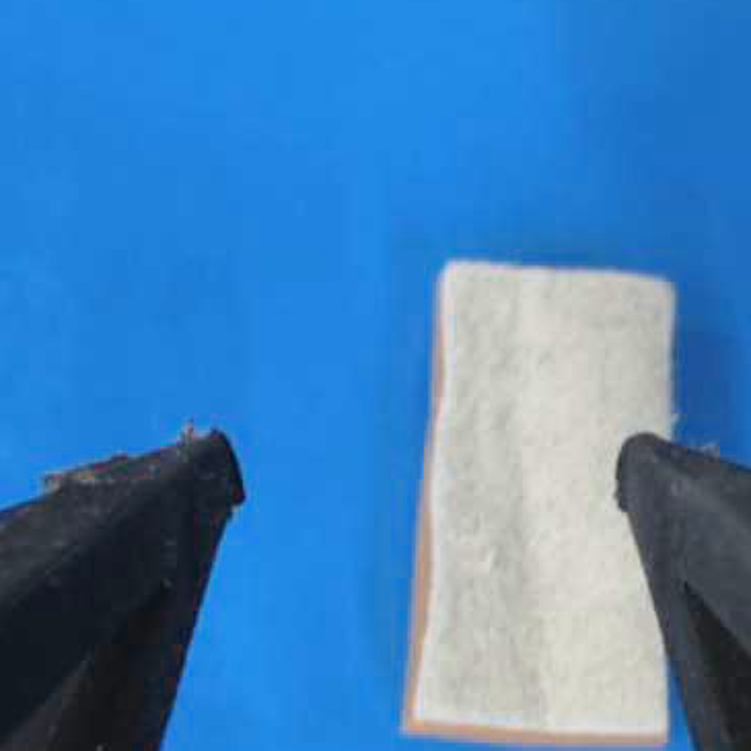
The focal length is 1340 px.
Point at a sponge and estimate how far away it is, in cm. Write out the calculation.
Position in the image: (535, 642)
Edges: (533, 742), (565, 270)
Size in the image = sqrt((565 - 533)^2 + (742 - 270)^2) = 473 px
True size: about 11.2 cm
Distance from the camera = focal length * true size / size in the image = 1340 * 11.2 / 473 = 31.7 cm
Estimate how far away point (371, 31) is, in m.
0.36
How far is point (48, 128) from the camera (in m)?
0.35
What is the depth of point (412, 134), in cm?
35.7
